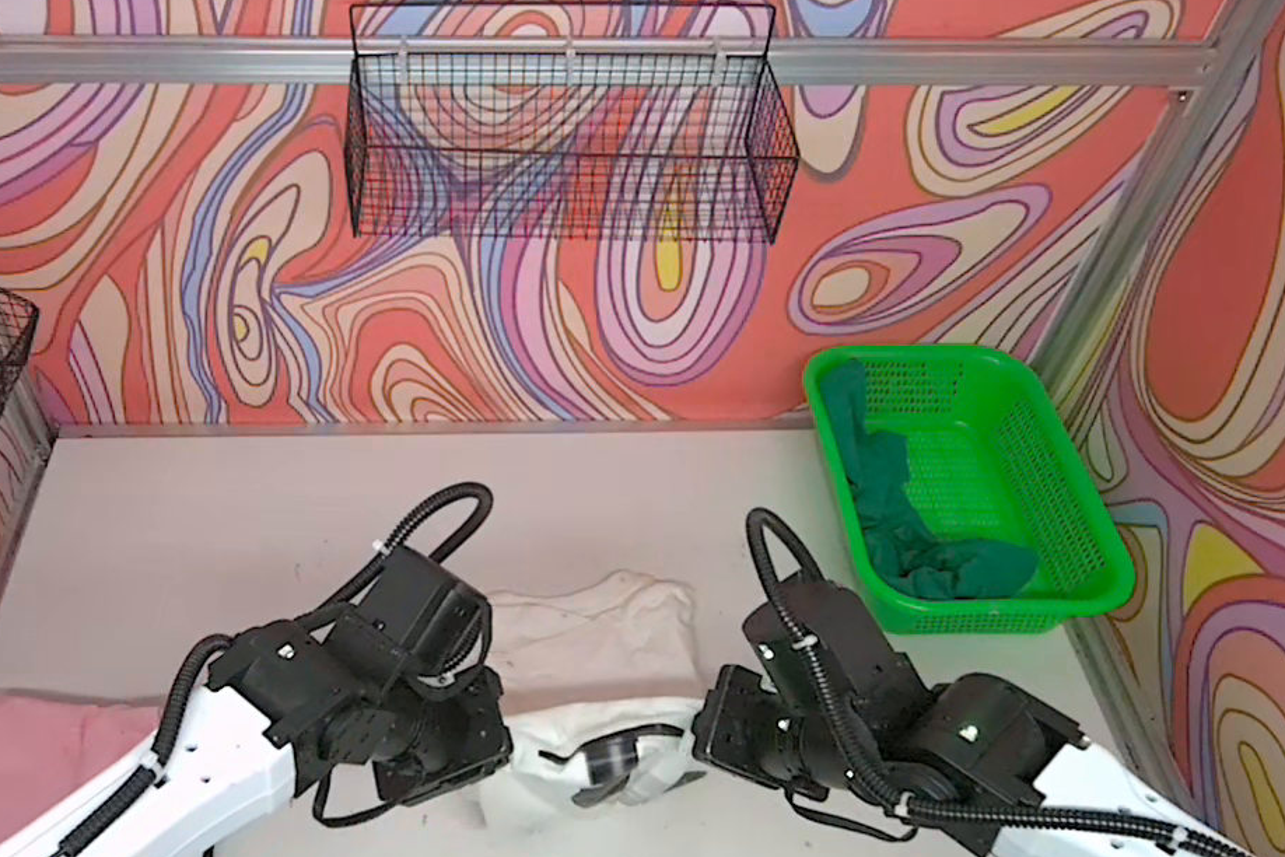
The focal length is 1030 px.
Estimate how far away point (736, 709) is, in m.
0.680
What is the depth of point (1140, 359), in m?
1.072
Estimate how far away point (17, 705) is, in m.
0.946
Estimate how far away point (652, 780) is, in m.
0.830
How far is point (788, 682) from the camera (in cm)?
59.1
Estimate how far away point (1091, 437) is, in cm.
115.9
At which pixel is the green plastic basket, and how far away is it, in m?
(939, 464), 1.215 m
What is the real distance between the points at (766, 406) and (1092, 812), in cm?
83.8
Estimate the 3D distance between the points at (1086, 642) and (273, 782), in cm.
92.7
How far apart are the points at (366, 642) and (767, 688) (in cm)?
27.8
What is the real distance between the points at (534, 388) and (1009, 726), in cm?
81.0
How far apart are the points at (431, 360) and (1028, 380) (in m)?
0.692
